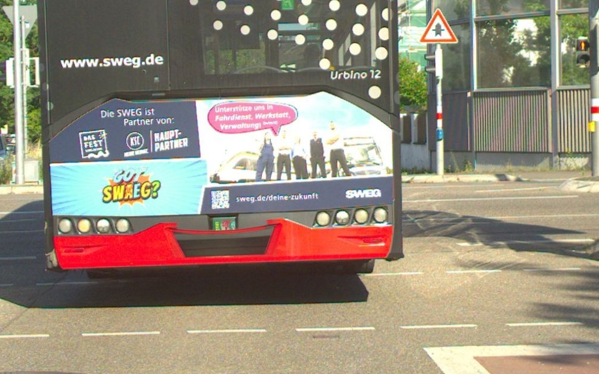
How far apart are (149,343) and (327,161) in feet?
6.35

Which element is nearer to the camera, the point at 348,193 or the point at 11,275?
the point at 348,193

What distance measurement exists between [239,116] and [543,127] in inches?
1715

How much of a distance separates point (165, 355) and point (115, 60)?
8.09ft

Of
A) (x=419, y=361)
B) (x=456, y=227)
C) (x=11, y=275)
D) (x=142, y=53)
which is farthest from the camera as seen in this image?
(x=456, y=227)

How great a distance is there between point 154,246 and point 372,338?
5.96ft

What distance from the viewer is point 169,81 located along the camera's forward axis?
1405 cm

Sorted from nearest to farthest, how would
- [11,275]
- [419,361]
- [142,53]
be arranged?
1. [419,361]
2. [142,53]
3. [11,275]

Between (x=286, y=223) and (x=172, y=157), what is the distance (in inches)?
35.6

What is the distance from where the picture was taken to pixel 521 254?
19543 millimetres

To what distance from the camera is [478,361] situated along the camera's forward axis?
12.0 meters

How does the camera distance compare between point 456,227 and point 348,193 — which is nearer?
point 348,193

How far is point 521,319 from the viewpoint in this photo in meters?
14.1

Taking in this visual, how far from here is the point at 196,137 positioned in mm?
14063

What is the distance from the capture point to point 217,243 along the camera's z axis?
1418 cm

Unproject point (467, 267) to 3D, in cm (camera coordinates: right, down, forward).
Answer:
(150, 71, 1832)

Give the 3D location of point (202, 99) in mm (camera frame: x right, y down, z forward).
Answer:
(-671, -600, 14108)

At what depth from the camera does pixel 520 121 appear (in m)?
57.9

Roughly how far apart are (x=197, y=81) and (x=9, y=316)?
2.25 meters

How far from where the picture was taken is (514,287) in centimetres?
1641

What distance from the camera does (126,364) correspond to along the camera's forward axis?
39.3 feet

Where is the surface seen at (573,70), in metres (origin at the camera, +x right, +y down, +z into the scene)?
(7.45, -3.15, 55.80)
